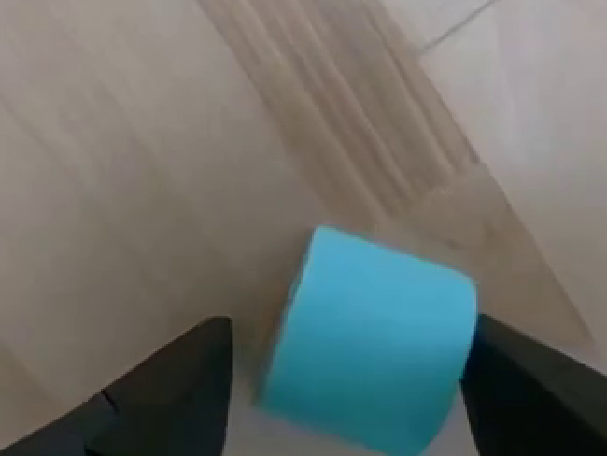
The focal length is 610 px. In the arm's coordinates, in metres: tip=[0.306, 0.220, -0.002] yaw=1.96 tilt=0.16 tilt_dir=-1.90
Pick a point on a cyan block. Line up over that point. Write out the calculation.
Cyan block: at (367, 344)
Where the gripper would land: (348, 339)
Offset right in the image ≈ 0.004 m
Offset up in the image ≈ 0.006 m
Image right, in the arm's axes = (cos(yaw), sin(yaw)) = (cos(1.96), sin(1.96)) = (-0.379, 0.925)
Image up, in the arm's axes = (-sin(yaw), cos(yaw)) = (-0.925, -0.379)
Move = offset right · image right + offset up · image up = 0.004 · (-0.379, 0.925) + 0.006 · (-0.925, -0.379) = (-0.007, 0.001) m
New position = tip + move = (0.306, 0.220) + (-0.007, 0.001) = (0.299, 0.221) m
Distance to move = √((-0.007)² + 0.001²) = 0.007 m
Lined up to begin with (within 0.02 m)? 0.007 < 0.02, so yes
